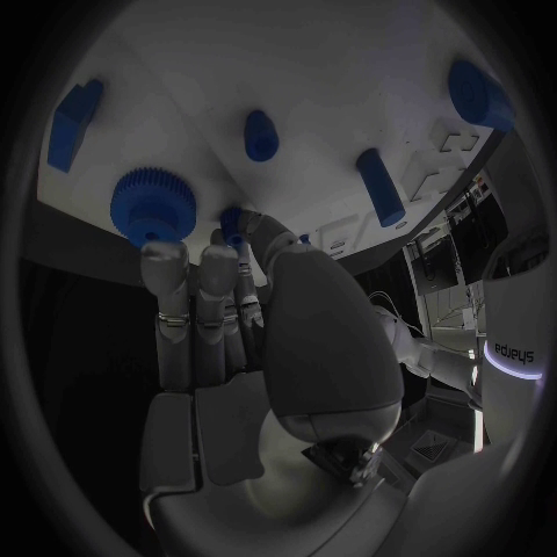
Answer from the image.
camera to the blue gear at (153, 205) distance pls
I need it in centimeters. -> 7.2 centimeters
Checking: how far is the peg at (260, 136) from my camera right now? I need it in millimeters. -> 47 millimeters
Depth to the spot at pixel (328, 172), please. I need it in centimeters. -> 8.7 centimeters
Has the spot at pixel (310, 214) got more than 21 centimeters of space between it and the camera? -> no
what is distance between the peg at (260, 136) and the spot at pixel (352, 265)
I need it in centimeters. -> 45.4 centimeters
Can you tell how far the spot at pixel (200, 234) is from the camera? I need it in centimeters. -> 13.5 centimeters
